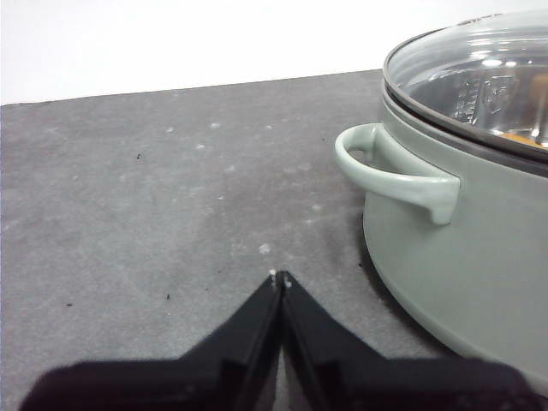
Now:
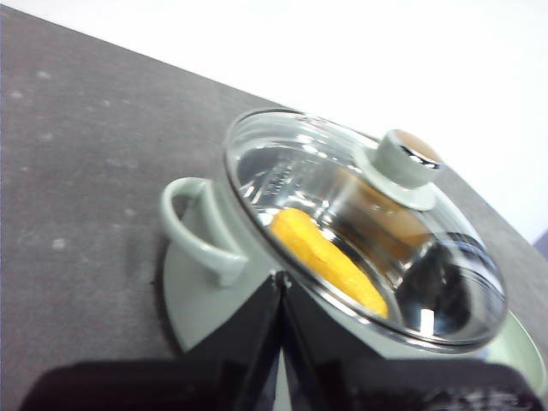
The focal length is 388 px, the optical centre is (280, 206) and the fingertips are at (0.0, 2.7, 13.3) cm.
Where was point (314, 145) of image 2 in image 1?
[496, 56]
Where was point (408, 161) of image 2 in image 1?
out of view
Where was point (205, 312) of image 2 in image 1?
[430, 265]
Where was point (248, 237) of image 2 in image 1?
[452, 152]
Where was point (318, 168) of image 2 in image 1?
[511, 82]
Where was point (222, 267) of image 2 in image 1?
[429, 197]
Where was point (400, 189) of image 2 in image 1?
out of view
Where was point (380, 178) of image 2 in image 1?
out of view
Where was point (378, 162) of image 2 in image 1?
out of view
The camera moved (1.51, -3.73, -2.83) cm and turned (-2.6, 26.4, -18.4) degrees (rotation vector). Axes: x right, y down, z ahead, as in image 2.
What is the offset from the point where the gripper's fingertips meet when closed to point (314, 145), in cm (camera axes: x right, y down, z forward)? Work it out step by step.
In image 1: (496, 56)
Lens distortion: small
With the camera's turn undone = (496, 56) rotated by (2.6, -26.4, 18.4) degrees = (335, 99)
Parallax in y = 99 - 145 = -46 px
Pixels from centre = 99 - 206 = -107 px
Depth = (focal length × move down - pixels from centre × move ahead) / parallax = (388 × (-3.73) - (-107) × (-2.83)) / (-46) = (-1447.24 - 302.81) / (-46) = -1750.05 / (-46) = 38.0 cm
Right of the camera = (x - centre x) × depth / focal length = (314 - 280) × 38.0 / 388 = 3.3 cm
Down from the camera = (y - centre y) × depth / focal length = (145 - 206) × 38.0 / 388 = -6.0 cm
Offset = (right, down, depth) - fingertips = (3.3, -6.0, 38.0) - (0.0, 2.7, 13.3) = (3.3, -8.7, 24.7) cm
Would the fingertips close on that exact spot? no
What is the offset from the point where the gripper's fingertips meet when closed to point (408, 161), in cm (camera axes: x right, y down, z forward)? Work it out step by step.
In image 1: out of view, so can't triangulate
Depth ≈ 25.3 cm
Right of the camera = (x - centre x) × depth / focal length = (408 - 280) × 25.3 / 388 = 8.3 cm
Down from the camera = (y - centre y) × depth / focal length = (161 - 206) × 25.3 / 388 = -2.9 cm
Offset = (right, down, depth) - fingertips = (8.3, -2.9, 25.3) - (0.0, 2.7, 13.3) = (8.3, -5.6, 12.0) cm
Would the fingertips close on that exact spot? no
